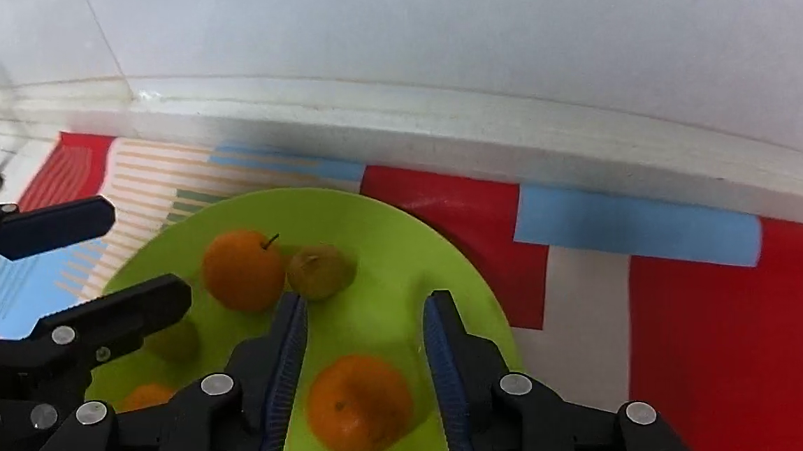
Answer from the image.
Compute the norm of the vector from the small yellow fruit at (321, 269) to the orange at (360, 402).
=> 2.8 inches
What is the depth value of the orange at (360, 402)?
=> 5.4 inches
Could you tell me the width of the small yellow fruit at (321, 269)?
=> 1.2 inches
